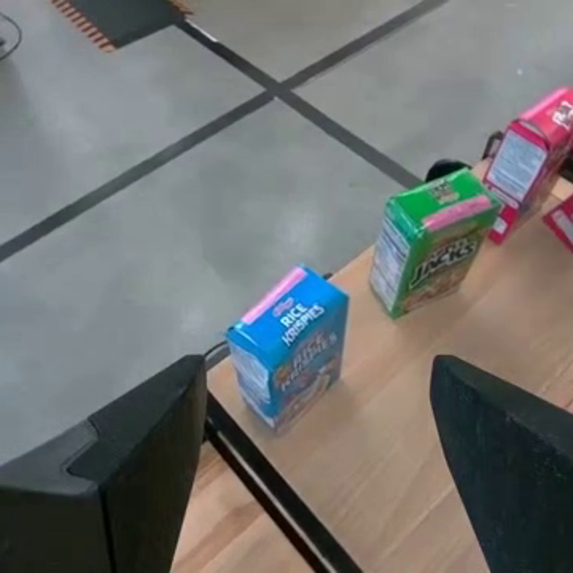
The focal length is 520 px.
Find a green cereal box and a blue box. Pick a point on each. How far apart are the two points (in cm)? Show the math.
Green cereal box: pixel (440, 215), depth: about 36.4 cm
Blue box: pixel (287, 335), depth: about 31.3 cm
Gap in the image plane: about 13.5 cm
Depth gap = 36.4 - 31.3 = 5.1 cm
Distance = sqrt(gap in the image plane^2 + depth gap^2) = sqrt(13.5^2 + 5.1^2) = 14.4 cm
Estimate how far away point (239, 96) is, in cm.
228.9
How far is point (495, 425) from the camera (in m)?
0.08
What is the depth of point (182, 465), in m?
0.09
